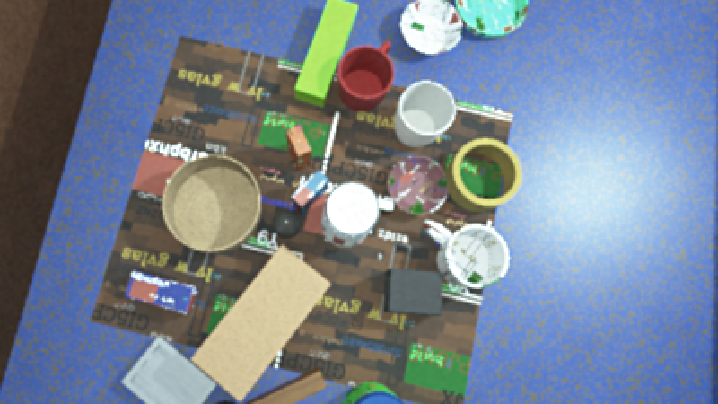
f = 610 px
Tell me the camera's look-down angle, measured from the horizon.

78 deg

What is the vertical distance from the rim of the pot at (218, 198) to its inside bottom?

5 cm

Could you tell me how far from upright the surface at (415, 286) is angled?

90 deg

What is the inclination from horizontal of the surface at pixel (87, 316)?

1 deg

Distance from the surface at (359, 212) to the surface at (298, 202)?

9 cm

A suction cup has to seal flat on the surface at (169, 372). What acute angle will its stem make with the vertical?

0 deg

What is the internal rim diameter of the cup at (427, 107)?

7 cm

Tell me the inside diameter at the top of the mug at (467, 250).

7 cm

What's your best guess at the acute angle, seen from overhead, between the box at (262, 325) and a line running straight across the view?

53 deg

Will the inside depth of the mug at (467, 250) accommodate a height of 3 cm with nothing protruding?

yes

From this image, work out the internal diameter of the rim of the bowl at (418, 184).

8 cm

